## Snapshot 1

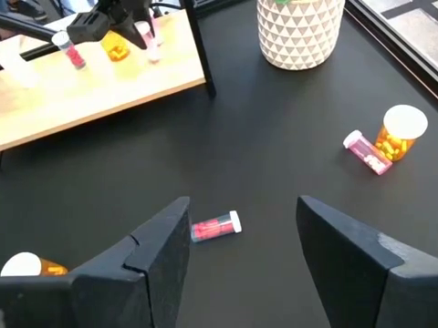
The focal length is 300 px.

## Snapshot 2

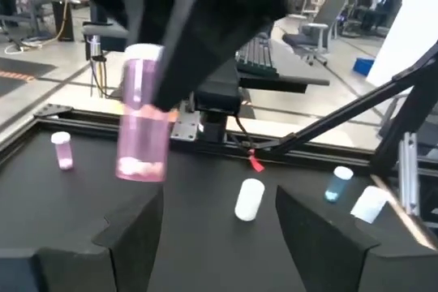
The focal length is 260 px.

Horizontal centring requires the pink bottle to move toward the right.
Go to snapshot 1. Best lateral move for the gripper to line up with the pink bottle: right.
